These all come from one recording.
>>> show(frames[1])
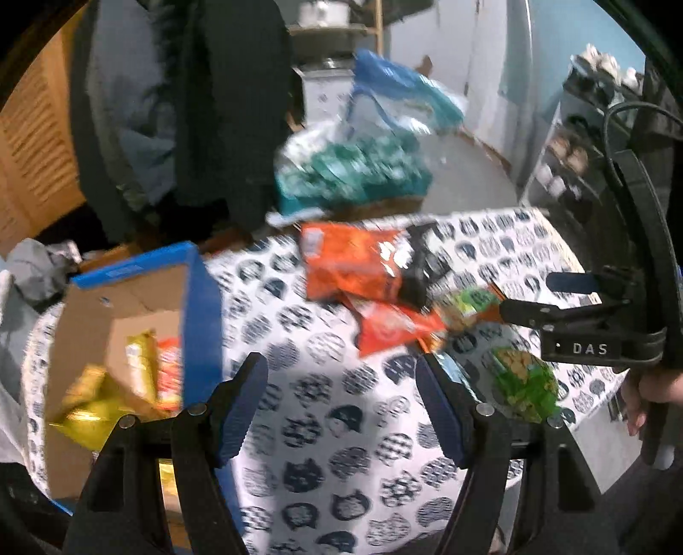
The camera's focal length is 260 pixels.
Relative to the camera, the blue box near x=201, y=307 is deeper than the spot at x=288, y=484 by 0.043 metres.
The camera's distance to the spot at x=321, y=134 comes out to 0.543 metres.
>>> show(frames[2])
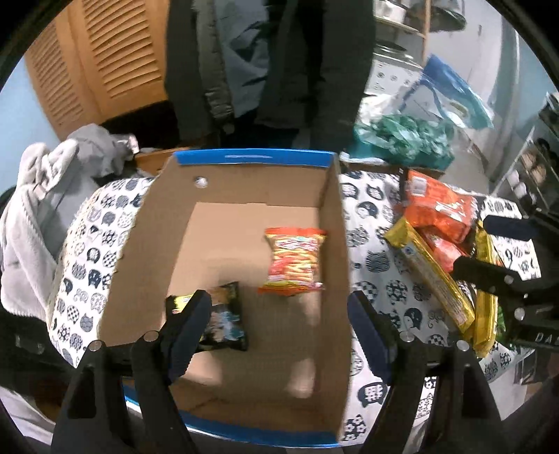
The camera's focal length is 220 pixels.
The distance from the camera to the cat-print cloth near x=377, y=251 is 0.283 metres.
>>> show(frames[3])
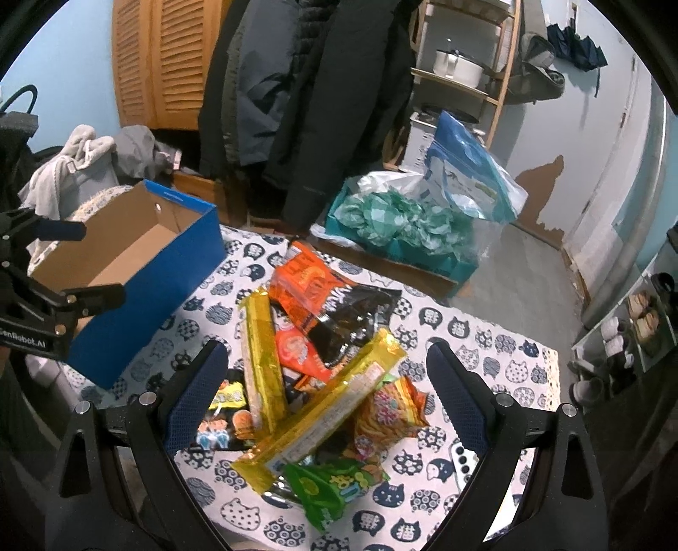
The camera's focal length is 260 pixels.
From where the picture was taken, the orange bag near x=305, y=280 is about 0.292 metres away.
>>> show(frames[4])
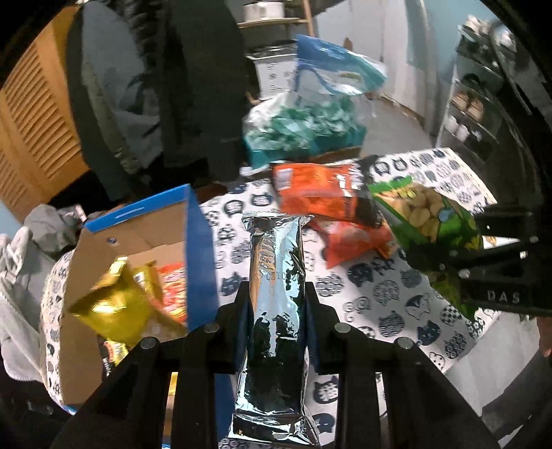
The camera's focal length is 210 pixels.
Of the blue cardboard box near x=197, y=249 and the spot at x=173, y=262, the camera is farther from the spot at x=173, y=262.
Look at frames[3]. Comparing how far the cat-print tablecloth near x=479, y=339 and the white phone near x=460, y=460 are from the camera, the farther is the cat-print tablecloth.
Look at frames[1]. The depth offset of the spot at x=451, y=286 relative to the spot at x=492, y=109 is -0.822 metres.
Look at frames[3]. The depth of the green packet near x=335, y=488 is 0.171 metres.
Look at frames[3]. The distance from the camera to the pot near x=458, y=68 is 0.472 metres.
